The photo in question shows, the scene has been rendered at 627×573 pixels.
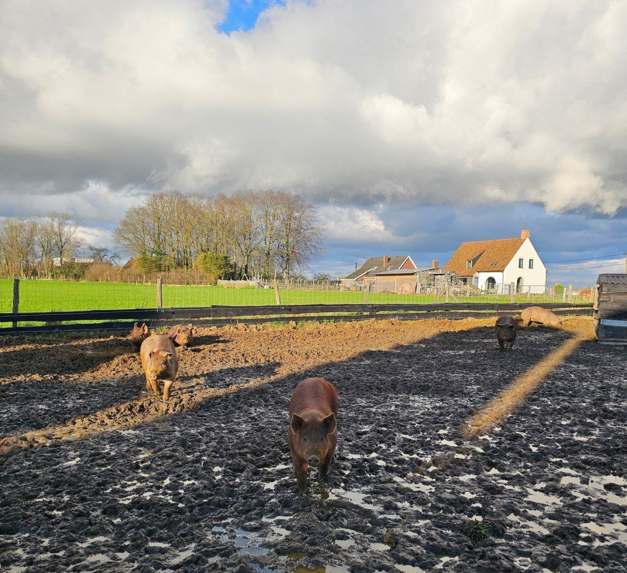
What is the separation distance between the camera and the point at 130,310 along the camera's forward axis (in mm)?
15023

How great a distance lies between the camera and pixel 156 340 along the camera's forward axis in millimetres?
8328

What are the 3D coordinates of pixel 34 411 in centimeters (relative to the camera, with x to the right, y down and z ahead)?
(-410, 183, 698)

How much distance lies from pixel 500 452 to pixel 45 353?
397 inches

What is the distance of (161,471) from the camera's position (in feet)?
15.9

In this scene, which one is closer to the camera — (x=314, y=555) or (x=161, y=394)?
(x=314, y=555)

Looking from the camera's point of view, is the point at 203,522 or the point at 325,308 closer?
the point at 203,522

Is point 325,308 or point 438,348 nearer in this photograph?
point 438,348

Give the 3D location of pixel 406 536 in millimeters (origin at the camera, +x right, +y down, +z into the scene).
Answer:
(726, 1938, 3689)

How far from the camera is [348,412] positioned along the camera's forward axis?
280 inches

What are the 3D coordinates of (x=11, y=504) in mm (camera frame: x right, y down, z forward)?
(-2619, 1889, 4117)

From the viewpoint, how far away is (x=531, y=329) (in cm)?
1938

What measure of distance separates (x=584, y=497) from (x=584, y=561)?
1122mm

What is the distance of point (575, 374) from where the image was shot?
10242 mm

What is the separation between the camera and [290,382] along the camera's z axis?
9000mm

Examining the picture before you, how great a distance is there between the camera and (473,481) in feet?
15.3

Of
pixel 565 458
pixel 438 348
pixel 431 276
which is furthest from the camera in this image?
pixel 431 276

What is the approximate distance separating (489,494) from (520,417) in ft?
9.28

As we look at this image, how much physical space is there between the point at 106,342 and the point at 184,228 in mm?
47493

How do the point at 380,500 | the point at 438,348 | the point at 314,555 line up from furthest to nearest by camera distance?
the point at 438,348, the point at 380,500, the point at 314,555

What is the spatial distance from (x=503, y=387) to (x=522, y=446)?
11.4 feet

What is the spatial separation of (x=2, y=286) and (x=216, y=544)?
152ft

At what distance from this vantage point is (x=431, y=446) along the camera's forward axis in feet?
18.5
